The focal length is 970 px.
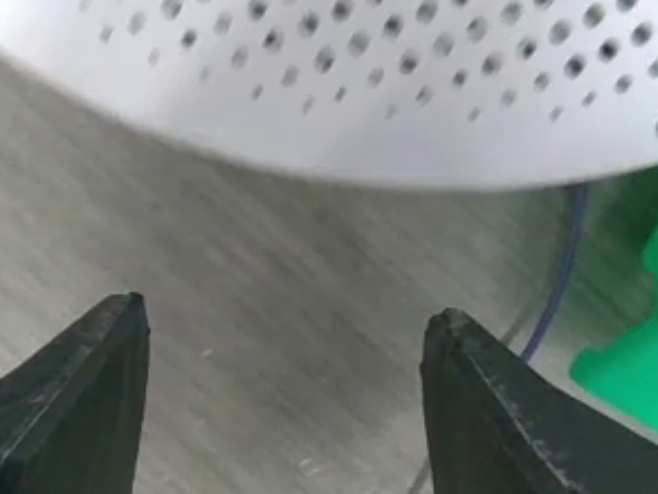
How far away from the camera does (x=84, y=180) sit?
0.183 m

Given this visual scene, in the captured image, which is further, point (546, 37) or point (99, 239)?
point (99, 239)

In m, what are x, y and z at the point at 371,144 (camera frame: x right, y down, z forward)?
(0.006, -0.013, 0.127)

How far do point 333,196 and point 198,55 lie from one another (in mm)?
69

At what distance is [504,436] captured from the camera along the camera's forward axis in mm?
95

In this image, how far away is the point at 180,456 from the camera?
192 millimetres

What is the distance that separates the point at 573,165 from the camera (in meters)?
0.128

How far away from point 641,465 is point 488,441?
1.6cm

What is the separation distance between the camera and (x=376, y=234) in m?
0.189

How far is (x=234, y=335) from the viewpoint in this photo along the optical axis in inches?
7.46

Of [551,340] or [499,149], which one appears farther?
[551,340]

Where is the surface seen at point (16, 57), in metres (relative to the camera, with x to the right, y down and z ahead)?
(-0.039, -0.024, 0.120)

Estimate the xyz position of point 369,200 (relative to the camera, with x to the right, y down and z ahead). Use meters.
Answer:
(0.008, -0.009, 0.188)

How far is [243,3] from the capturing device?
12.2cm

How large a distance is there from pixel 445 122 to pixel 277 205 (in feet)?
0.215

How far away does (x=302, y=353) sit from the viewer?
191 mm

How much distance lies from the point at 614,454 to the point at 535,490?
1.2 centimetres

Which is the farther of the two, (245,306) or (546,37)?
(245,306)

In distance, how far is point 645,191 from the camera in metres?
0.191

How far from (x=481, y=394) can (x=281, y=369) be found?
0.291 ft

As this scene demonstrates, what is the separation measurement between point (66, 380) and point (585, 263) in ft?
0.379
